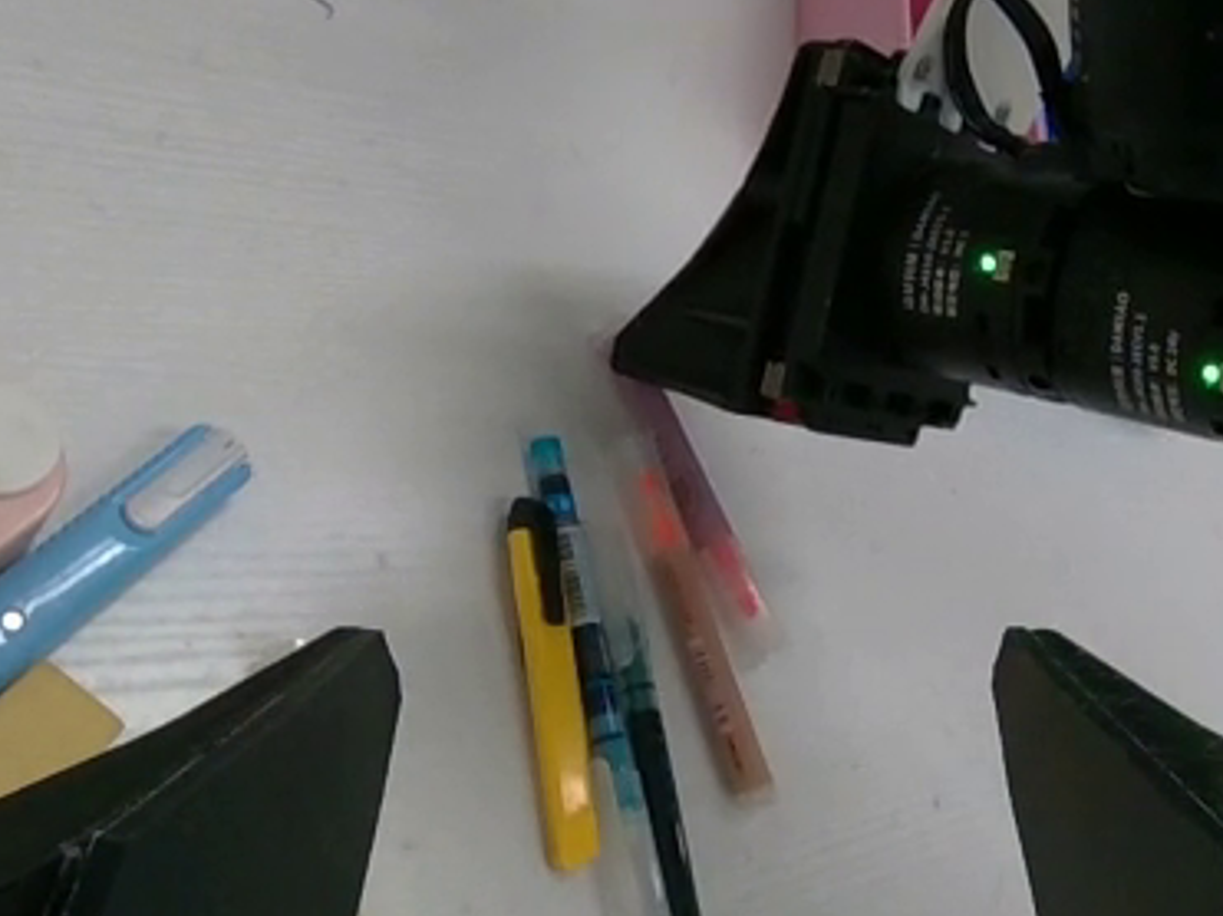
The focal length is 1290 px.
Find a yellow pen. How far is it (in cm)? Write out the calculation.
Location: (529, 528)
Edges: (528, 498), (576, 867)
Apparent span = √((576 − 528)² + (867 − 498)²) = 372 px
True span ≈ 10.1 cm
Depth = focal length × true span / apparent span = 1290 × 10.1 / 372 = 35.0 cm
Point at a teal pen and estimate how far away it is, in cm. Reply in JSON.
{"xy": [545, 453], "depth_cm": 37.5}
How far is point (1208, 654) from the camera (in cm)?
56.0
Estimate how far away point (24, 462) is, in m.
0.27
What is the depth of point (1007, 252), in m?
0.30
